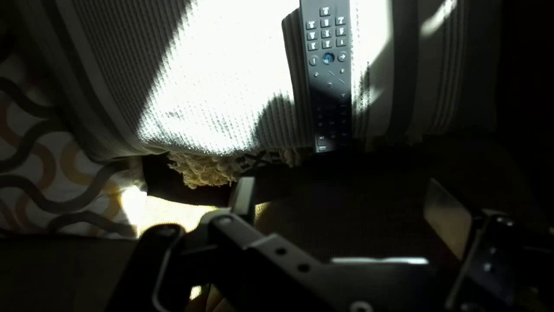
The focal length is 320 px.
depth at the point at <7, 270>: 55.9 cm.
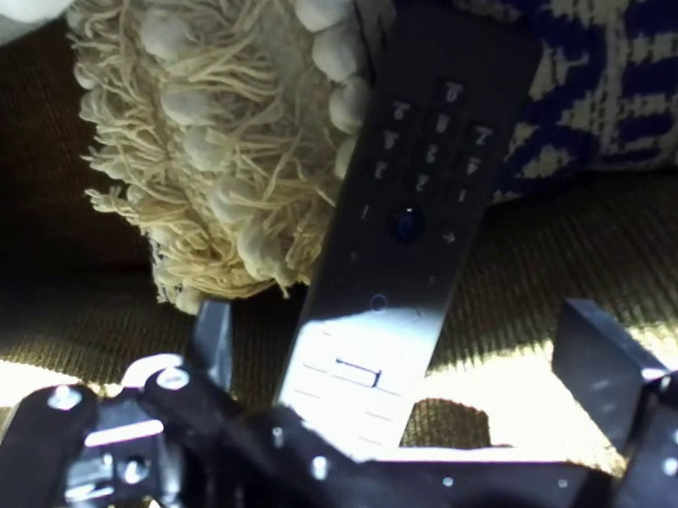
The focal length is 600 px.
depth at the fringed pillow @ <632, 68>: 20.6 cm.
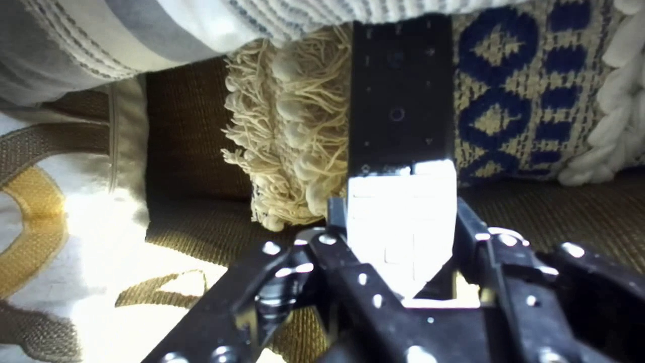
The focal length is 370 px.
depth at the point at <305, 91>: 21.5 cm.
